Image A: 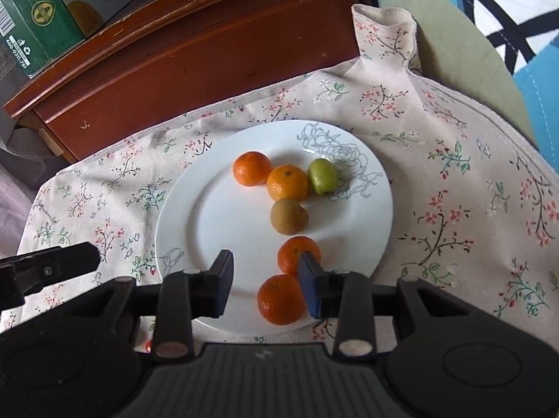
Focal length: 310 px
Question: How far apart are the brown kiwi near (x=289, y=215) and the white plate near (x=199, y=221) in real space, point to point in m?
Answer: Between the brown kiwi near (x=289, y=215) and the white plate near (x=199, y=221), the distance is 0.094m.

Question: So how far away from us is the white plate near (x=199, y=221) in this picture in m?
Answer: The camera sees the white plate near (x=199, y=221) at a depth of 0.281m.

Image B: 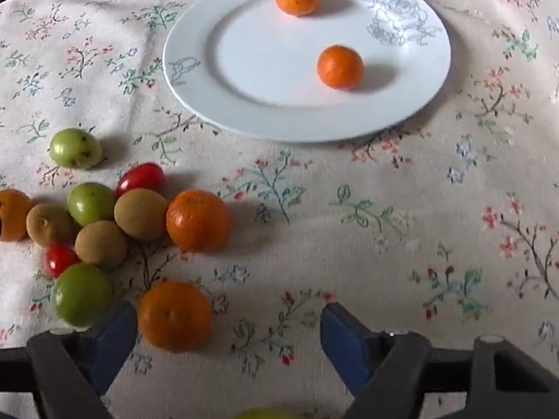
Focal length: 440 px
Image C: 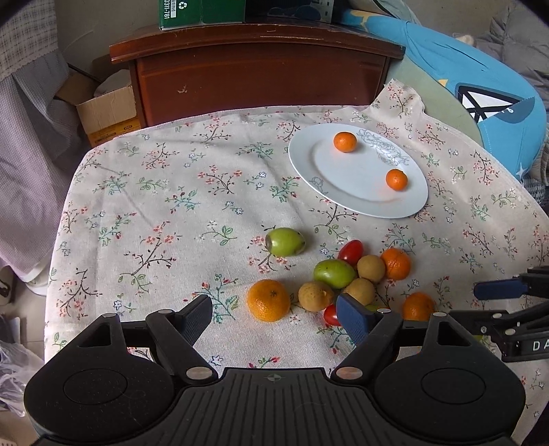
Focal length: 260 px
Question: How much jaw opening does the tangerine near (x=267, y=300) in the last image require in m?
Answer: The real width of the tangerine near (x=267, y=300) in the last image is roughly 0.033m.

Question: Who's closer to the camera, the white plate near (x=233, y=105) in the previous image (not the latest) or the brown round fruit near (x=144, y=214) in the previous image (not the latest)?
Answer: Weighing the white plate near (x=233, y=105) in the previous image (not the latest) against the brown round fruit near (x=144, y=214) in the previous image (not the latest) for camera distance, the nearer is the brown round fruit.

